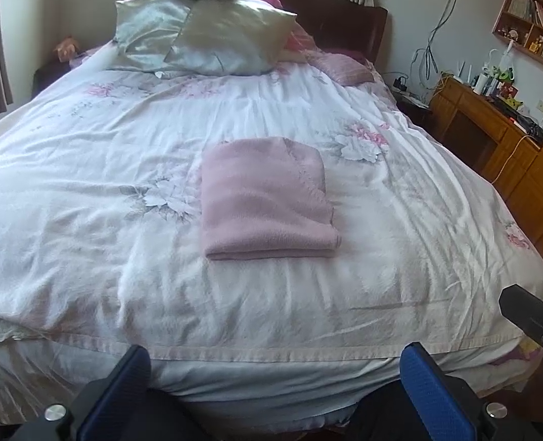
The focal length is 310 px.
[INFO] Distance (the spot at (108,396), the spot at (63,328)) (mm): 371
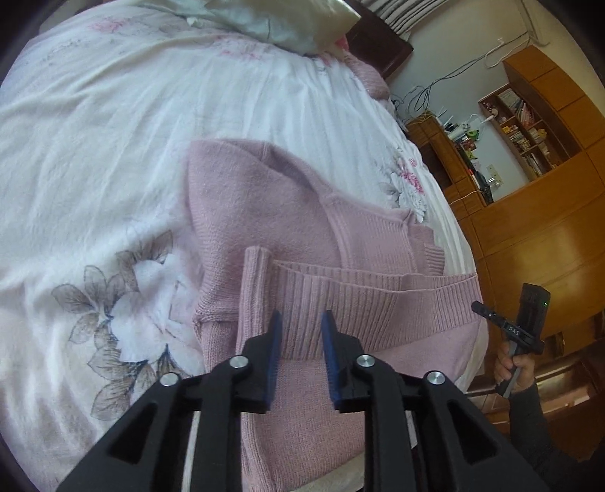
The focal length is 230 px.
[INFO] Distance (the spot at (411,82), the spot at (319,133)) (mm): 2075
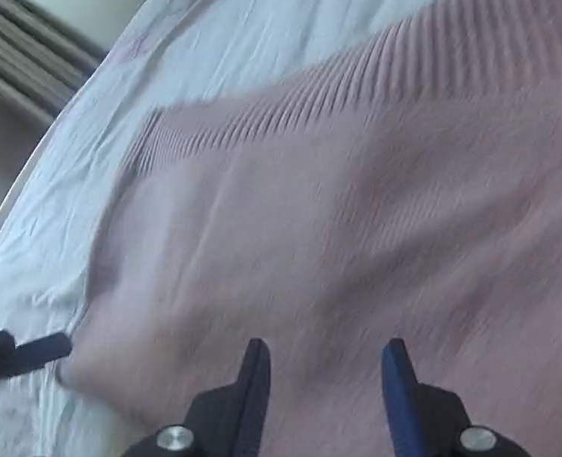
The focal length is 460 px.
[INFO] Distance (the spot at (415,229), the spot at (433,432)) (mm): 142
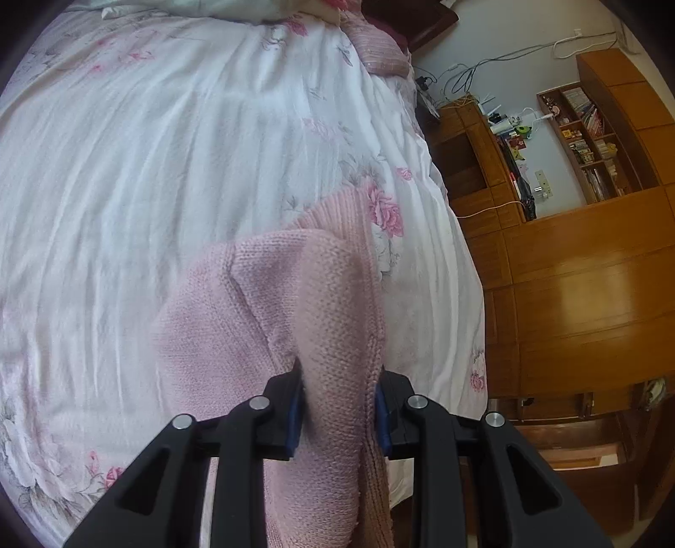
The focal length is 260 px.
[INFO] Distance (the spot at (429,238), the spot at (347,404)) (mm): 534
